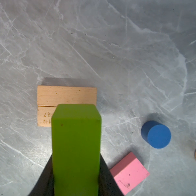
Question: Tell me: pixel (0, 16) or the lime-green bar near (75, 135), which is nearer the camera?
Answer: The lime-green bar near (75, 135)

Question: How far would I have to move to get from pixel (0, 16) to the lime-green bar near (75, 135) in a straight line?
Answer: 178 mm

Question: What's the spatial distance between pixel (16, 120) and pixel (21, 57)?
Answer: 82 mm

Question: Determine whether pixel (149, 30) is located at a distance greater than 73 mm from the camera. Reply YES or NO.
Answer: YES

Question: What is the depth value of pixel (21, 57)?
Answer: 131 mm

